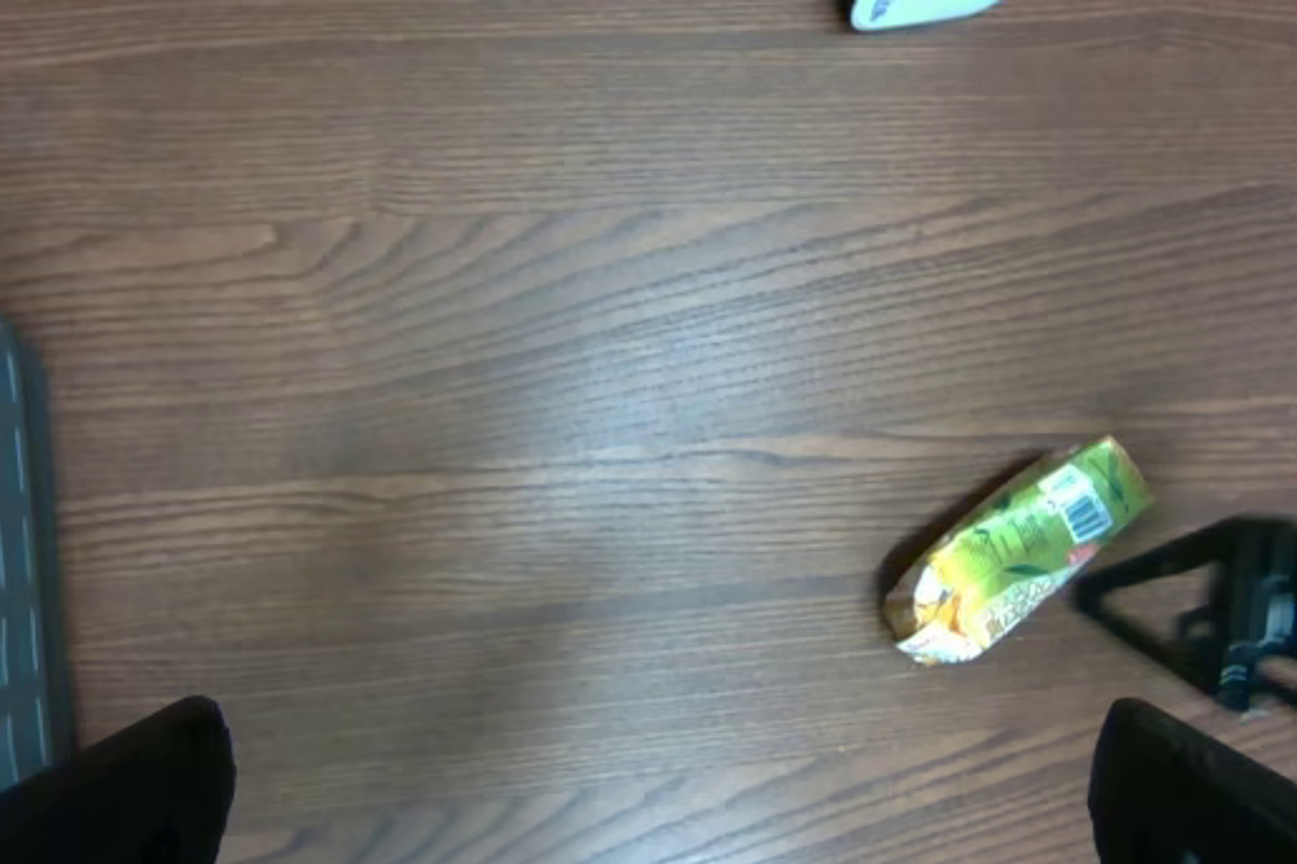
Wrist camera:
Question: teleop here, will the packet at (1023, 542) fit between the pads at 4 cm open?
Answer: no

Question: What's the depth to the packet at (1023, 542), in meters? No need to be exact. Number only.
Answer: 0.39

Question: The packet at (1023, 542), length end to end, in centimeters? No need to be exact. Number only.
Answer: 15

